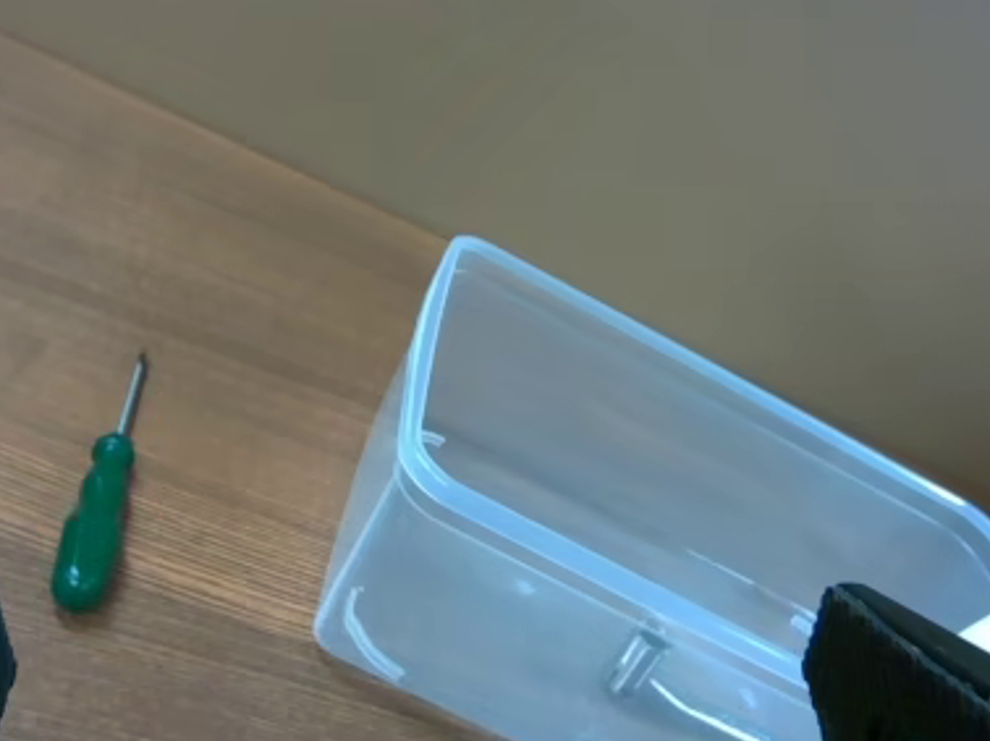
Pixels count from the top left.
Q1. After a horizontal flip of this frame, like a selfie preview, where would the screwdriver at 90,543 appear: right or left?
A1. right

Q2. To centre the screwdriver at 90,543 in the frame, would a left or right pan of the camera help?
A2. left

